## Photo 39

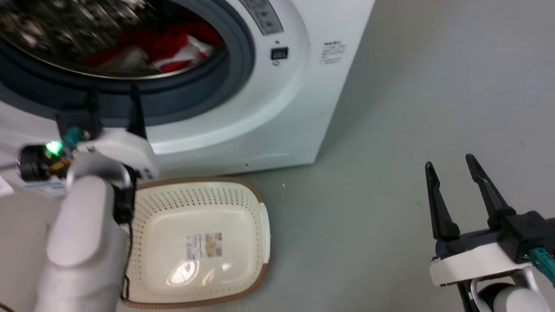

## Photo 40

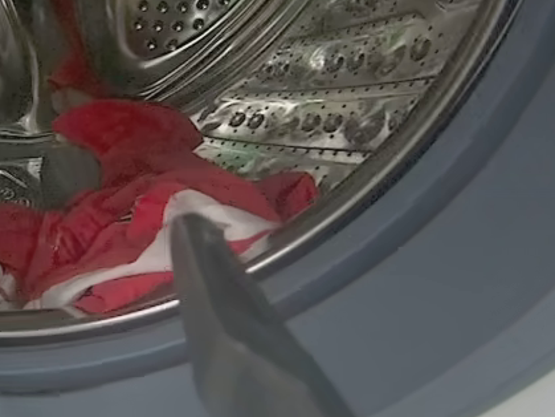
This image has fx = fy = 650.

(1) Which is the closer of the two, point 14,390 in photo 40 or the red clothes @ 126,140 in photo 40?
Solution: point 14,390 in photo 40
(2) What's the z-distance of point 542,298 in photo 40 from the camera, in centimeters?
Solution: 19.2cm
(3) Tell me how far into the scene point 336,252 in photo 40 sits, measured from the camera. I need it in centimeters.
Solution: 25.4cm
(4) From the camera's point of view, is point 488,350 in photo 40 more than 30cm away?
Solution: nope
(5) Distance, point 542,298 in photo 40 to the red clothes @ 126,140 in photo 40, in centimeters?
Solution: 35.6cm
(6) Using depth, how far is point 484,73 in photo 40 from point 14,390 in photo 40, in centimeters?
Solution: 19.7cm
